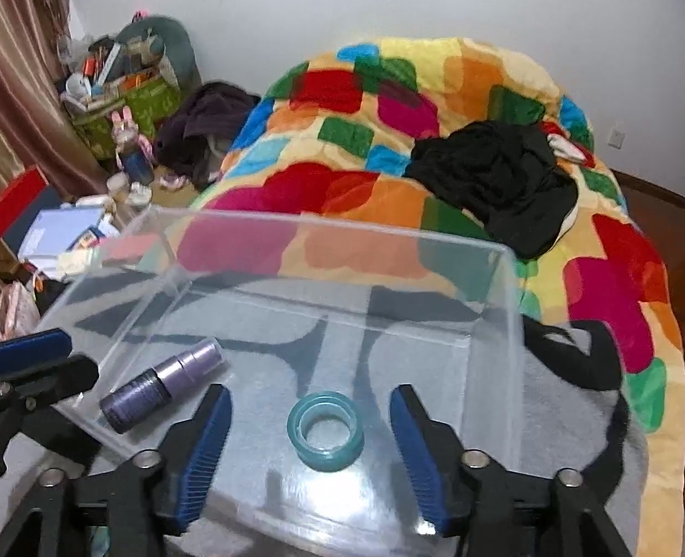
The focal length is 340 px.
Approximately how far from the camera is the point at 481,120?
66.0 centimetres

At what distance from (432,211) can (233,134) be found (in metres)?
0.618

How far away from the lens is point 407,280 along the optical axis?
210mm

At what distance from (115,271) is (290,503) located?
7.65 inches

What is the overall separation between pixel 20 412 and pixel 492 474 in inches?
6.34

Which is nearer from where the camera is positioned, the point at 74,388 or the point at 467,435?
the point at 74,388

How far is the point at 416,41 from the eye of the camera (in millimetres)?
663

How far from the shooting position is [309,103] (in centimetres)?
66.4

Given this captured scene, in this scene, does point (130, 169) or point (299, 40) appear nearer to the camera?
point (130, 169)

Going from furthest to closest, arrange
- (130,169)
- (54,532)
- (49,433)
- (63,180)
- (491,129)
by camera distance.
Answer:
(63,180) > (130,169) > (491,129) > (49,433) > (54,532)

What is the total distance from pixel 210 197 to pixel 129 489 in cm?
50.0

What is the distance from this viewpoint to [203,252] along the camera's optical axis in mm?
249

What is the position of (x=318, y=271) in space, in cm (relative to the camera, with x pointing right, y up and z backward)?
(-1.6, 0.5, -22.6)

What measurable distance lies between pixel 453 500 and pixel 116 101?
71.87 inches

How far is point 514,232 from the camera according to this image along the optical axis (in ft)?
1.550

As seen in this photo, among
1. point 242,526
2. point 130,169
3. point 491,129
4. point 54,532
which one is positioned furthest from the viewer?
point 130,169

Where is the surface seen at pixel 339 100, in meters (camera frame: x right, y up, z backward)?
(0.001, 0.378, -0.656)

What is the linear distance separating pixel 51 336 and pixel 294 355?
15.2cm

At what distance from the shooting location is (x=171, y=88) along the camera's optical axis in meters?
1.393

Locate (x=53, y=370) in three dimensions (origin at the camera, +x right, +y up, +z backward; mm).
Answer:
(-120, -36, -101)

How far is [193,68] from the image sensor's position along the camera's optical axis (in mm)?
1400

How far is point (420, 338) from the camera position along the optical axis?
225mm

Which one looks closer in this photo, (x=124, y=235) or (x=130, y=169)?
(x=124, y=235)
